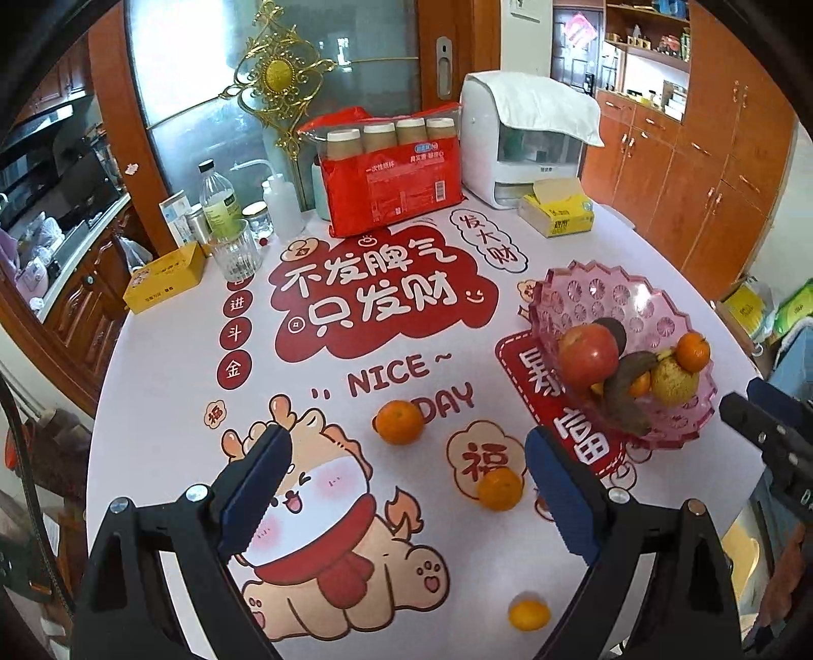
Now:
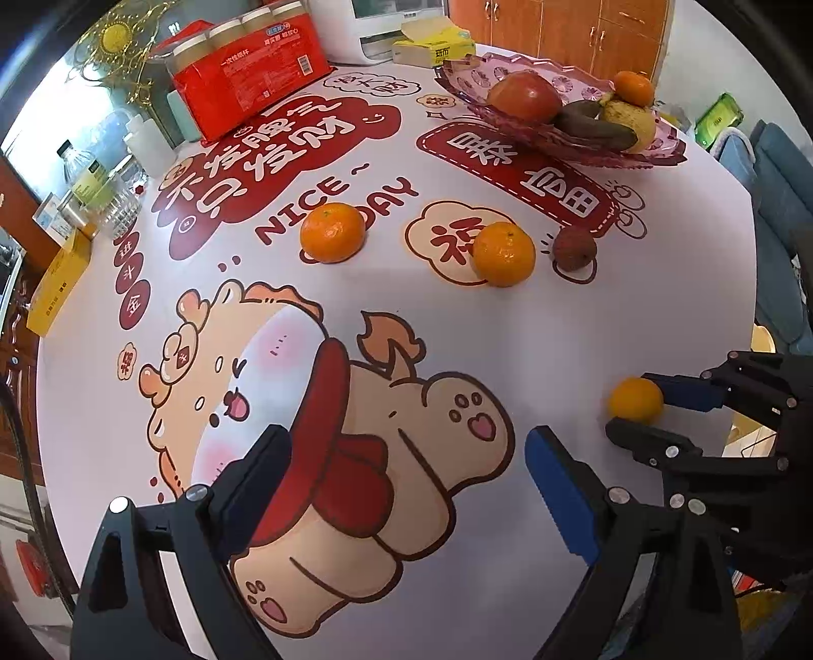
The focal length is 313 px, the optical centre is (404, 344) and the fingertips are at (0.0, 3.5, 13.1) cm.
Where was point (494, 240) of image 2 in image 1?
[496, 484]
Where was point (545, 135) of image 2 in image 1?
[584, 403]
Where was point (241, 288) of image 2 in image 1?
[323, 422]
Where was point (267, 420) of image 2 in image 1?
[310, 521]
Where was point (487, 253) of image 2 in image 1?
[488, 488]
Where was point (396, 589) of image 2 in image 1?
[341, 640]
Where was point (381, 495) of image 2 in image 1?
[358, 591]
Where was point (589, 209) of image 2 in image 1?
[595, 458]
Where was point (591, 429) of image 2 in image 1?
[497, 612]
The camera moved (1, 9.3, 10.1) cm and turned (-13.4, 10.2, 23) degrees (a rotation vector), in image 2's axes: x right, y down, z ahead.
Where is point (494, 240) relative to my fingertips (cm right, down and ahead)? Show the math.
Same point in image 1: (496, 484)
Lens distortion: too large to triangulate
Estimated depth ≈ 17.2 cm
Right of the camera ≈ 5.3 cm
Down from the camera ≈ -6.1 cm
Offset = (right, down, depth) − fingertips = (5.3, -6.1, 17.2) − (0.0, 3.5, 13.1) = (5.3, -9.6, 4.1) cm
Between the fingers? no
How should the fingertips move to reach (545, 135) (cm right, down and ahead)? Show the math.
Same point in image 1: (584, 403)
Lens distortion: too large to triangulate
Estimated depth ≈ 17.5 cm
Right of the camera ≈ 10.4 cm
Down from the camera ≈ -15.4 cm
Offset = (right, down, depth) − fingertips = (10.4, -15.4, 17.5) − (0.0, 3.5, 13.1) = (10.4, -18.9, 4.4) cm
Between the fingers? no
